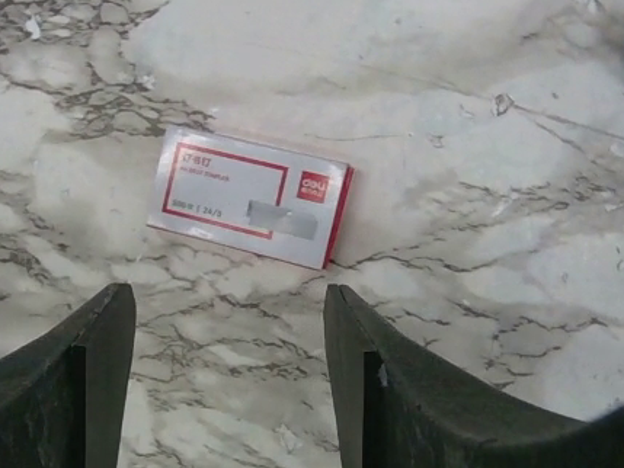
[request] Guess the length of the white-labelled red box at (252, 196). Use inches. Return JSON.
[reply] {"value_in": 3}
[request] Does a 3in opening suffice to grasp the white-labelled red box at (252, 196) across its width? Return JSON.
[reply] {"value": true}
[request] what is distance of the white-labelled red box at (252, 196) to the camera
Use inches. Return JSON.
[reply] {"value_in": 9}
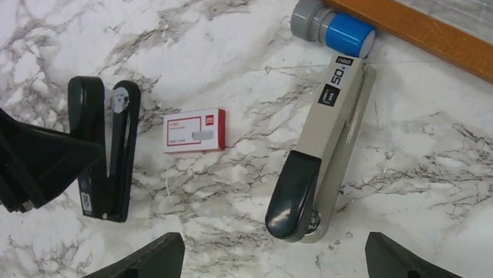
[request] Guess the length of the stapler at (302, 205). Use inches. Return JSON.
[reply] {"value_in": 6}
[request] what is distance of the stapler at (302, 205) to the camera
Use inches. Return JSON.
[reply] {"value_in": 10}
